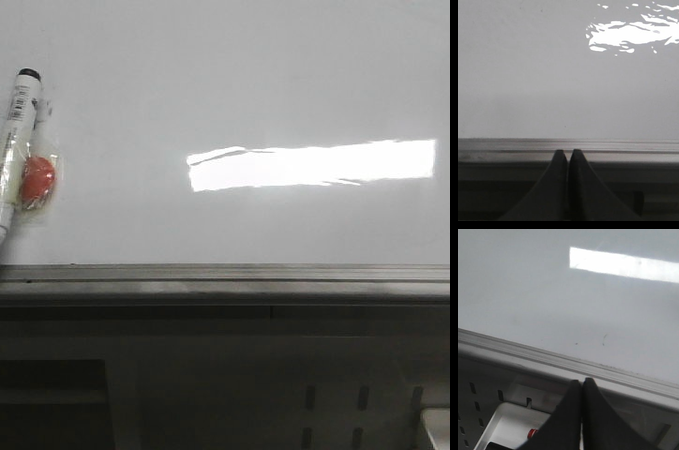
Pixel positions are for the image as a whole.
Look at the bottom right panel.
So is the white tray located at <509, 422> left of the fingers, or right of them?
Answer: Left
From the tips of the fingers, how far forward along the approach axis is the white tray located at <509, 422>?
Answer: 147 millimetres
